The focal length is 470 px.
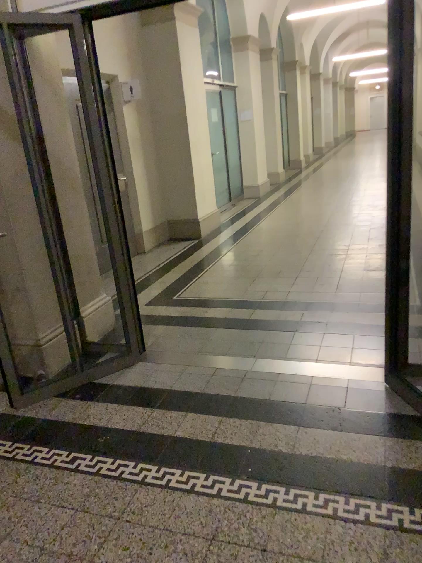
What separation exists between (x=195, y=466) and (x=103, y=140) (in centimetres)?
187

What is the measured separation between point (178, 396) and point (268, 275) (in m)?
2.15

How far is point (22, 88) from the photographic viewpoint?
2.73 meters

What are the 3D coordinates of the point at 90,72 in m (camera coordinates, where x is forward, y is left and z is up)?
(2.63, 0.67, 1.14)

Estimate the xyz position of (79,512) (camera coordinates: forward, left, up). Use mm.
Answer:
(1938, 542, -980)

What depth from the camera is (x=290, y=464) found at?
2.08 metres

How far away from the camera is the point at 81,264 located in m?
3.50

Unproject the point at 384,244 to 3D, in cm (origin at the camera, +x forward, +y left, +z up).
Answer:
(237, -88, 16)

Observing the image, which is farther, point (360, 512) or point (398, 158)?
point (398, 158)

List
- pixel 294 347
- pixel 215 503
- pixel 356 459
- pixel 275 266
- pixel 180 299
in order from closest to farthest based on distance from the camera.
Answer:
pixel 215 503 → pixel 356 459 → pixel 294 347 → pixel 180 299 → pixel 275 266

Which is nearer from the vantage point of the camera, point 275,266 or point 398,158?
point 398,158

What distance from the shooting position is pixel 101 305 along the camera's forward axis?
3.63 m

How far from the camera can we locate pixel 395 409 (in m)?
2.37

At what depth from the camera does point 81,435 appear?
244 centimetres

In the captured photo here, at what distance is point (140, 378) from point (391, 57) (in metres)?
2.23

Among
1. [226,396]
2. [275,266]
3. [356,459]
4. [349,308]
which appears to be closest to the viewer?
[356,459]

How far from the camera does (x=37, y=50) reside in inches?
121

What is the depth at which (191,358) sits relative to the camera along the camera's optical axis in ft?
10.3

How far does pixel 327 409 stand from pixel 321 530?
0.76 meters

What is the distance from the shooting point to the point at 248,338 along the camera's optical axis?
3.35 m

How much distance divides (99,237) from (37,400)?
1321mm

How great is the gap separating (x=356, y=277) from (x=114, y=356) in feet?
7.41

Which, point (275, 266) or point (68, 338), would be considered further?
point (275, 266)
